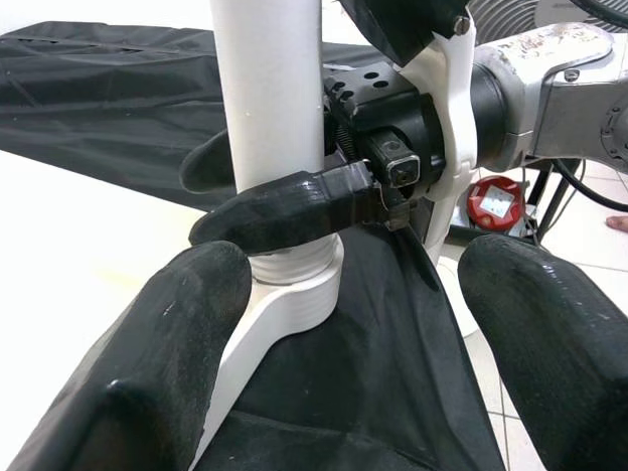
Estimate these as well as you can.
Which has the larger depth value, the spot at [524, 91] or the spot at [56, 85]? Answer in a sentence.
Given the spot at [524, 91] and the spot at [56, 85], the farther one from the lens is the spot at [56, 85].

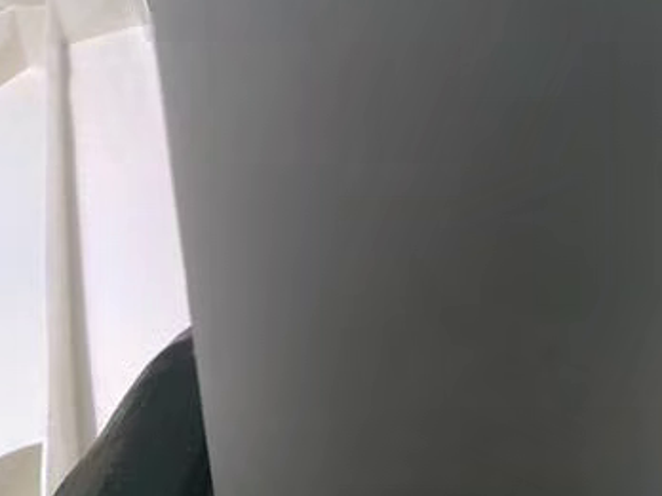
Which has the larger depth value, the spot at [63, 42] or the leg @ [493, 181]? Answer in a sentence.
Given the spot at [63, 42] and the leg @ [493, 181], the farther one from the lens is the spot at [63, 42].

